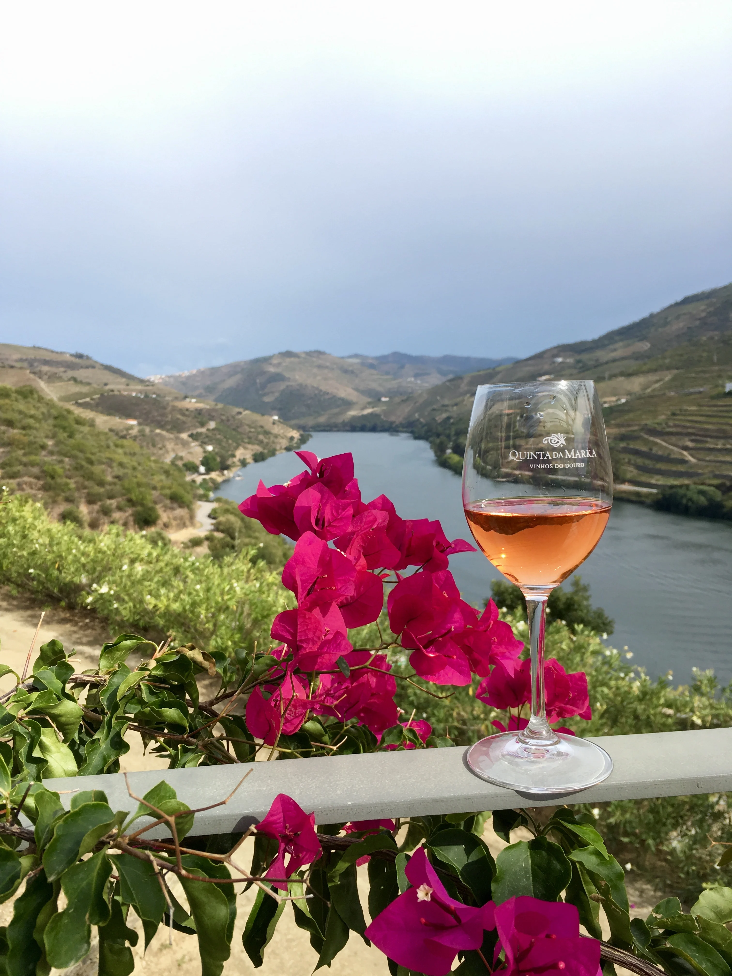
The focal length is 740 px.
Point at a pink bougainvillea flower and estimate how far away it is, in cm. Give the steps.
Location: (307, 505)
Endpoints: (250, 517), (357, 482)
Size in the image = √((357 − 250)² + (517 − 482)²) = 113 px
Real size ≈ 5.6 cm
Distance from the camera = focal length × real size ÷ size in the image = 740 × 5.6 ÷ 113 = 36.7 cm
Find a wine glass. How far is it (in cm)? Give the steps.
Location: (539, 546)
Endpoints: (539, 380), (539, 793)
Size in the image = 793 − 380 = 413 px
Real size ≈ 22.4 cm
Distance from the camera = focal length × real size ÷ size in the image = 740 × 22.4 ÷ 413 = 40.1 cm
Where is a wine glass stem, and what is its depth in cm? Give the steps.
Location: (536, 647)
Endpoints: (536, 587), (540, 749)
Size in the image = √((540 − 536)² + (749 − 587)²) = 162 px
Real size ≈ 8.2 cm
Distance from the camera = focal length × real size ÷ size in the image = 740 × 8.2 ÷ 162 = 37.5 cm
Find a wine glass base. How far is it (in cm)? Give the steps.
Location: (540, 763)
Endpoints: (466, 759), (612, 767)
Size in the image = √((612 − 466)² + (767 − 759)²) = 146 px
Real size ≈ 6.7 cm
Distance from the camera = focal length × real size ÷ size in the image = 740 × 6.7 ÷ 146 = 34.0 cm
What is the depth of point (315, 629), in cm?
31.4
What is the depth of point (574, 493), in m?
0.401
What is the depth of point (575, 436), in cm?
40.0
